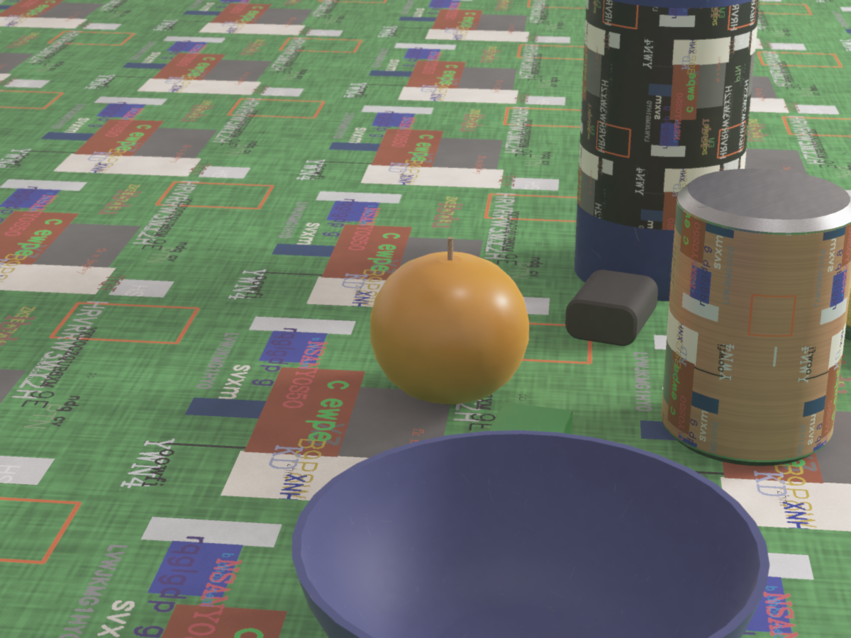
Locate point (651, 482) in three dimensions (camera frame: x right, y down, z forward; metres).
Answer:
(0.081, 0.059, 0.562)

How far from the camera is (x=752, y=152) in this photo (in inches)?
42.23

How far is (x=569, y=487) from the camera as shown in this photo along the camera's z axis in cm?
57.6

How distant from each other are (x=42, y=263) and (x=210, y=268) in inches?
3.70

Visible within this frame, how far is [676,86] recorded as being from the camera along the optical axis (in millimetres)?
781

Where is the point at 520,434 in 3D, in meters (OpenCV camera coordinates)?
(0.035, 0.043, 0.577)

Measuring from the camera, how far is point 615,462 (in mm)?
570

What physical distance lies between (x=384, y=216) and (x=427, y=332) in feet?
0.923

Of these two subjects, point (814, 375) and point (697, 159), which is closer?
point (814, 375)

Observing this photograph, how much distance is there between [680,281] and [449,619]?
0.187 metres

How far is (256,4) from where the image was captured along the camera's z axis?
59.19 inches

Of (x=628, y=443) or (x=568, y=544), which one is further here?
(x=628, y=443)

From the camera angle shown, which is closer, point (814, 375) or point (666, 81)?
point (814, 375)

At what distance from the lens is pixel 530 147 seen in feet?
3.544

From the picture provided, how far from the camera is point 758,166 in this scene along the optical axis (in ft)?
3.423

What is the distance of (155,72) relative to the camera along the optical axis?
1.262 metres

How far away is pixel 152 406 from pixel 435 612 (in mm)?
213
